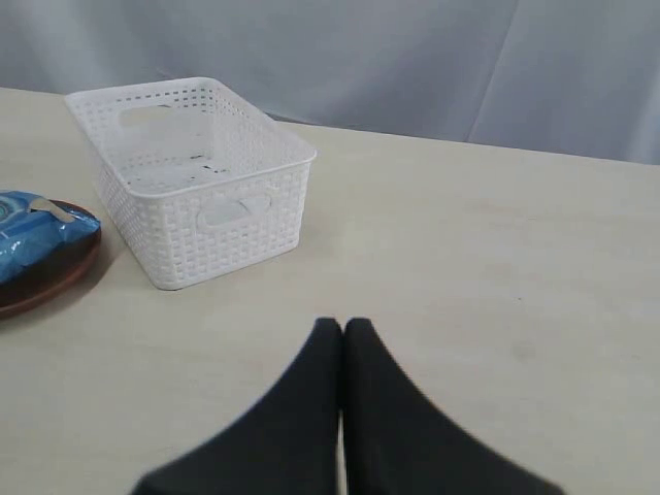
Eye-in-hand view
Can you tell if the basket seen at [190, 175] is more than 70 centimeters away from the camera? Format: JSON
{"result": false}
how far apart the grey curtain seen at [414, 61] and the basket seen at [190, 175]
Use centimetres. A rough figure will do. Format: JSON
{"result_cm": 41}
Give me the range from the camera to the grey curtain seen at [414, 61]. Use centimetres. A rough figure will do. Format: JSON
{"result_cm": 77}
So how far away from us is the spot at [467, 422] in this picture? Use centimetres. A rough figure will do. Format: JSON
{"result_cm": 31}
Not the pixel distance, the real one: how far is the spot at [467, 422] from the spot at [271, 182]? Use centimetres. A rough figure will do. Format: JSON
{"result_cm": 21}
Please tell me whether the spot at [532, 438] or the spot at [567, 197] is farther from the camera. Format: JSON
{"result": "spot at [567, 197]"}
